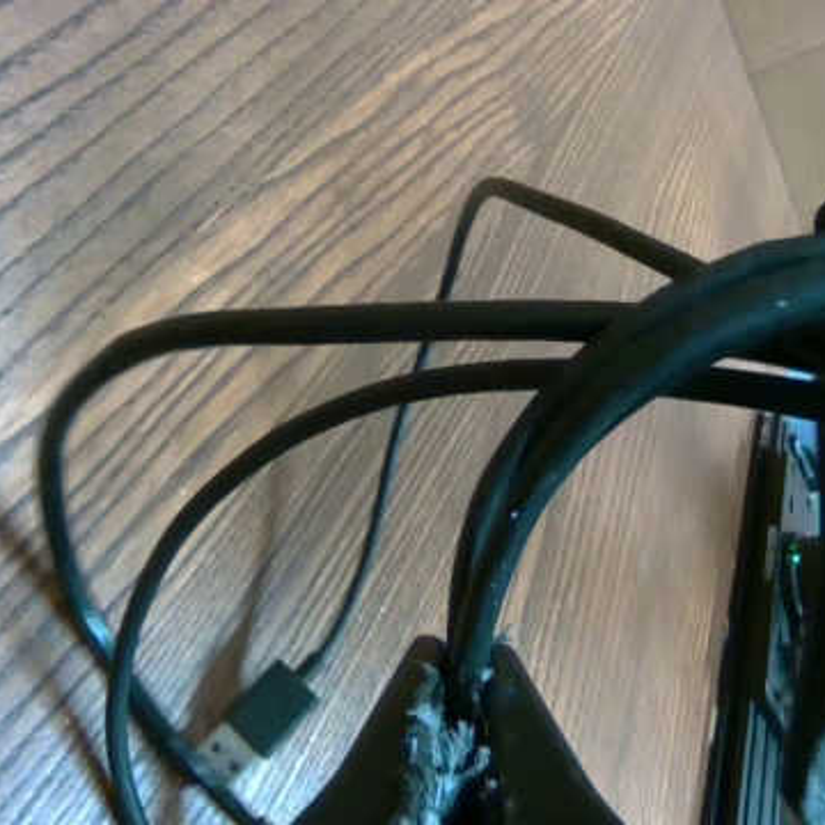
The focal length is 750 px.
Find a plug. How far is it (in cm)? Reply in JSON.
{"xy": [271, 709], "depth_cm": 18.1}
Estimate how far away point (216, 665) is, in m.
0.181
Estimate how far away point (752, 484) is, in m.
0.535
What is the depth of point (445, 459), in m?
0.267
